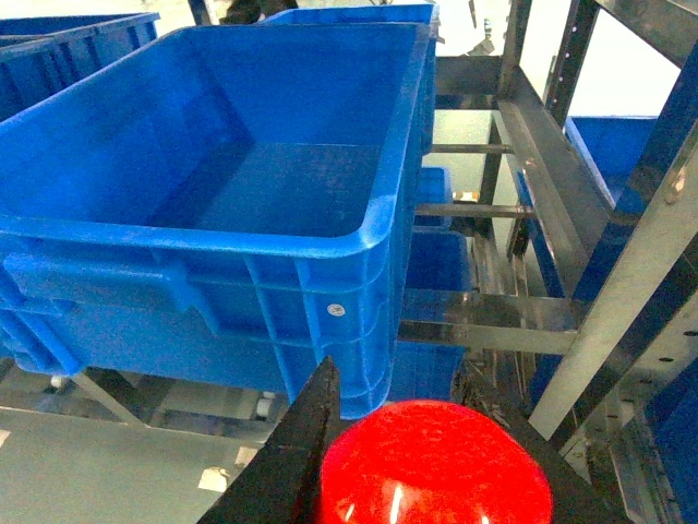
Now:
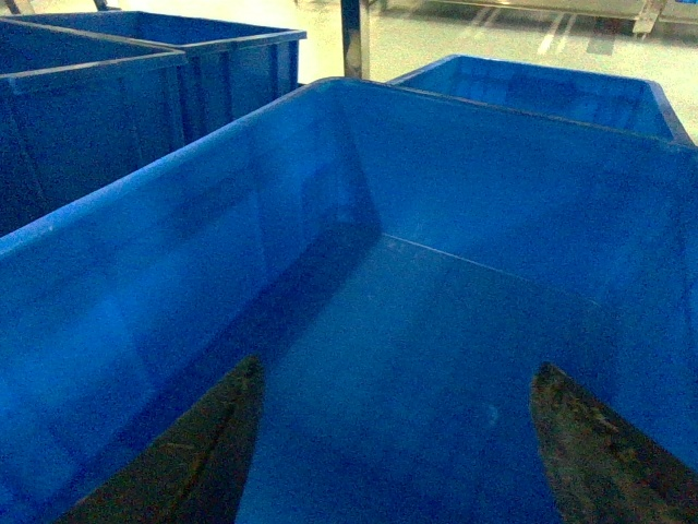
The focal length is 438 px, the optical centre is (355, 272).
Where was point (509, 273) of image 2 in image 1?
[347, 145]
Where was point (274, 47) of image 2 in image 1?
[133, 29]
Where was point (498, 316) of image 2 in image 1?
[341, 169]
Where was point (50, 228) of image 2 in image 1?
[20, 120]
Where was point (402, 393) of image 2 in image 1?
[283, 220]
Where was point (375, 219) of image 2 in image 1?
[246, 133]
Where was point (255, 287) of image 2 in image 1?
[166, 187]
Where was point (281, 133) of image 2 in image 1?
[154, 68]
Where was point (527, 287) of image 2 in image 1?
[359, 150]
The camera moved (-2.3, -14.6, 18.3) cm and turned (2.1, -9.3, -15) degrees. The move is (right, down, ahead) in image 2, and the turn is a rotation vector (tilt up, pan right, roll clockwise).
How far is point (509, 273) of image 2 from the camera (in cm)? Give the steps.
Same point in image 1: (347, 145)
Lens distortion: small
Corrected for the turn = (347, 145) rotated by (-2.1, 9.3, 15) degrees = (449, 172)
Disparity in y = 172 - 273 = -101 px
Pixels from centre = 172 - 272 = -100 px
Depth = (focal length · move down - pixels from centre · move ahead) / disparity = (438 · (-14.6) - (-100) · 18.3) / (-101) = (-6394.8 - (-1830)) / (-101) = -4564.8 / (-101) = 45.2 cm
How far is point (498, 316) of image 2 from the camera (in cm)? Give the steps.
Same point in image 1: (341, 169)
Lens distortion: small
Corrected for the turn = (341, 169) rotated by (-2.1, 9.3, 15) degrees = (437, 194)
Disparity in y = 194 - 316 = -122 px
Pixels from centre = 194 - 272 = -78 px
Depth = (focal length · move down - pixels from centre · move ahead) / disparity = (438 · (-14.6) - (-78) · 18.3) / (-122) = (-6394.8 - (-1427.4)) / (-122) = -4967.4 / (-122) = 40.7 cm
